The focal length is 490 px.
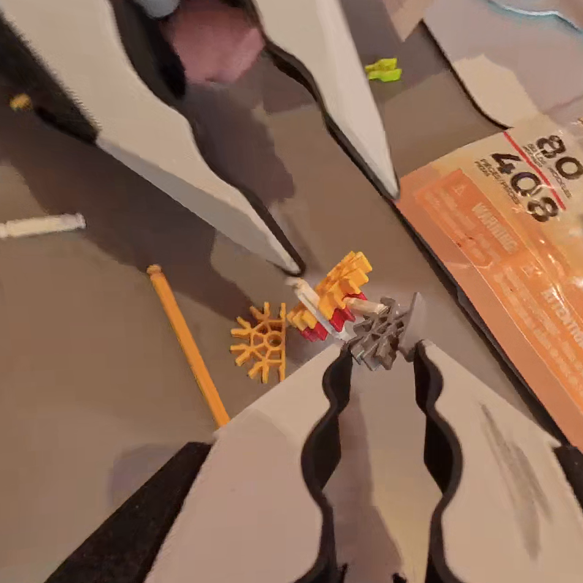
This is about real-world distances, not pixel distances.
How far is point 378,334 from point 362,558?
0.363 feet

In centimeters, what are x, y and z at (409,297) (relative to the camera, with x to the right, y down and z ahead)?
(6.1, 0.4, 24.6)

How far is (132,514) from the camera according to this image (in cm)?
8.0

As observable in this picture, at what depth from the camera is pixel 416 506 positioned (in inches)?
7.78

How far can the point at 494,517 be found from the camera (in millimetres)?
69

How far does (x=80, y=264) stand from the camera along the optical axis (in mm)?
247

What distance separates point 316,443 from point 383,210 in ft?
0.634

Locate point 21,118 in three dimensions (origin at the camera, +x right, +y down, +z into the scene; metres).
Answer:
(-0.118, -0.073, 0.282)

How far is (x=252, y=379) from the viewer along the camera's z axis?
8.82 inches

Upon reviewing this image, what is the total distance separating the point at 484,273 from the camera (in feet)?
0.781

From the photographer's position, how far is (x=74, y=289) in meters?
0.242

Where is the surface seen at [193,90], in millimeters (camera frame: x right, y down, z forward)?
(-44, -96, 296)

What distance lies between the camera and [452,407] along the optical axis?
98mm

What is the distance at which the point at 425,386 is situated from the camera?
4.73 inches
